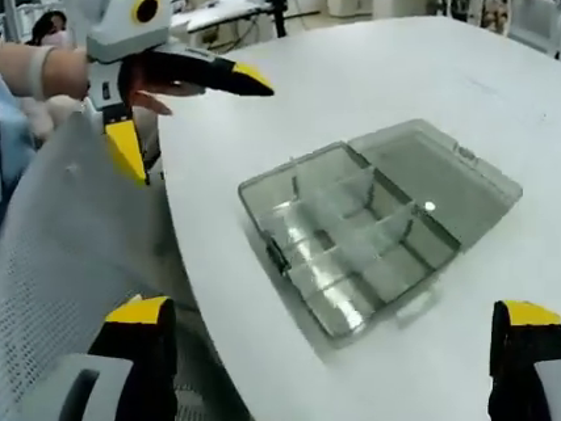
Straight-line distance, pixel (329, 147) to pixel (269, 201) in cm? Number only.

7.9

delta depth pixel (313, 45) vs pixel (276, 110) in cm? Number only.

22.1

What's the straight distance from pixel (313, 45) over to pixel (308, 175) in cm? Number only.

54.7

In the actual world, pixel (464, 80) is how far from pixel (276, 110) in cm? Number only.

37.4

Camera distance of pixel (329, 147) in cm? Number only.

26.5

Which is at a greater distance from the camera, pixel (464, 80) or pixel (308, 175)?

pixel (464, 80)

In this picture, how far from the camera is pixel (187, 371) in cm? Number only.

21.4

